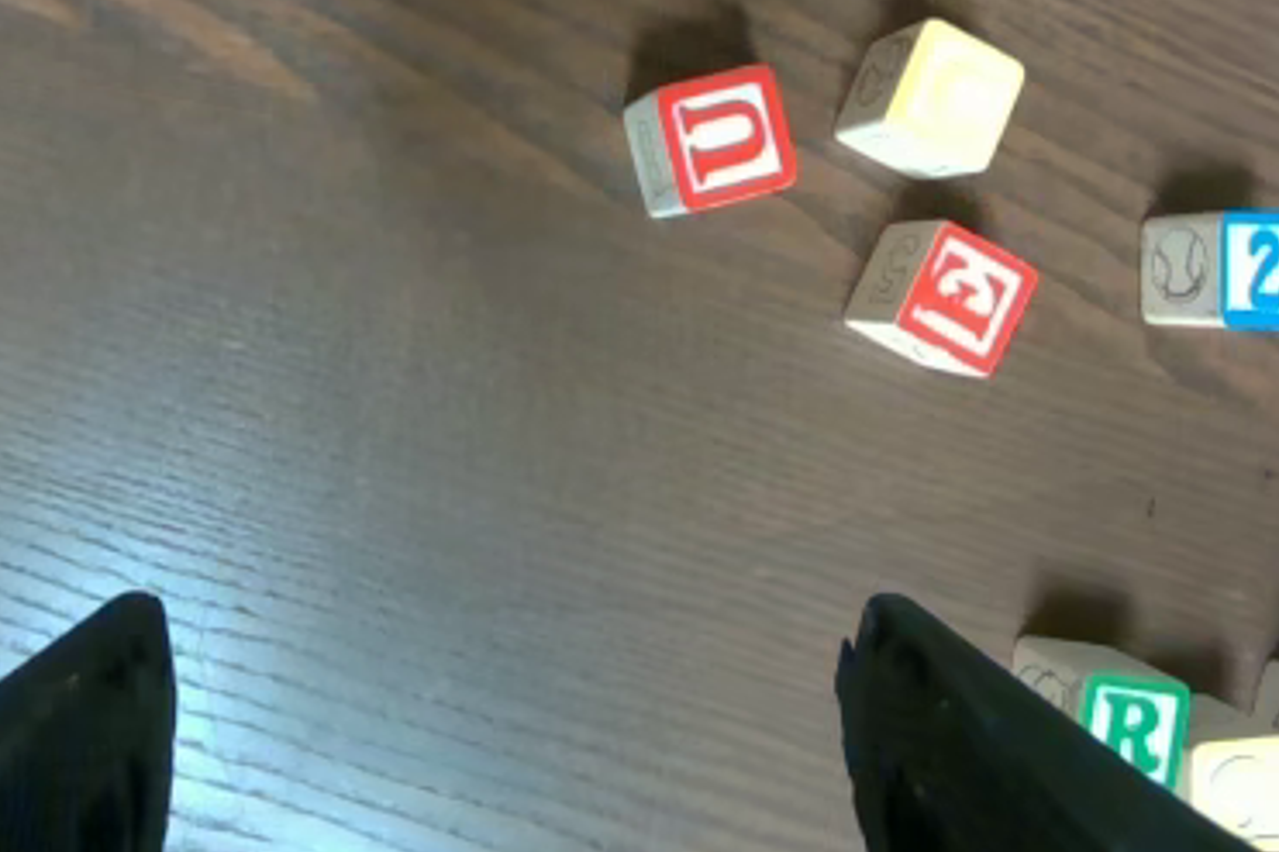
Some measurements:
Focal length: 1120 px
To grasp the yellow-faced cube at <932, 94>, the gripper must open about 3.9 cm.
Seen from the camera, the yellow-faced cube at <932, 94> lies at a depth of 27.5 cm.
